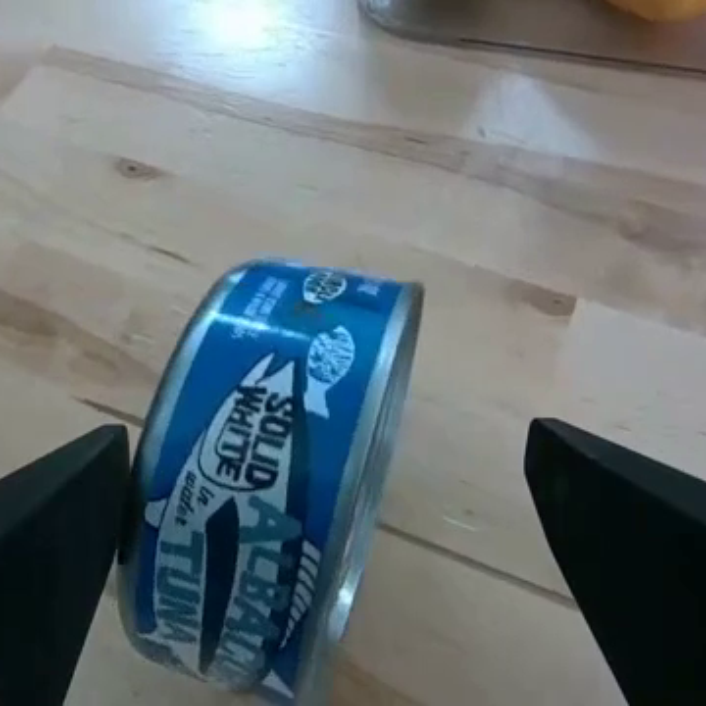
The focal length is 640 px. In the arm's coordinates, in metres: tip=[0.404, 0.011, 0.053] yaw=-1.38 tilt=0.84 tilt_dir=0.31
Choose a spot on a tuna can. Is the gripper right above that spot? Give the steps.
Tuna can: at (269, 489)
Spot straight below the gripper: (344, 455)
Gap right in the picture ~ -0.010 m
Gap up in the picture ~ -0.010 m
Picture right, in the arm's axes = (cos(yaw), sin(yaw)) = (cos(-1.38), sin(-1.38)) = (0.190, -0.982)
Picture up, in the arm's axes = (-sin(yaw), cos(yaw)) = (0.982, 0.190)
Move = gap right * picture right + gap up * picture up = -0.010 * (0.190, -0.982) + (-0.010) * (0.982, 0.190) = (-0.012, 0.008) m
New position = tip + move = (0.404, 0.011) + (-0.012, 0.008) = (0.392, 0.019) m
Distance to move = sqrt((-0.012)**2 + 0.008**2) = 0.014 m
Lined up (within 0.02 m)? 0.014 < 0.02, so yes
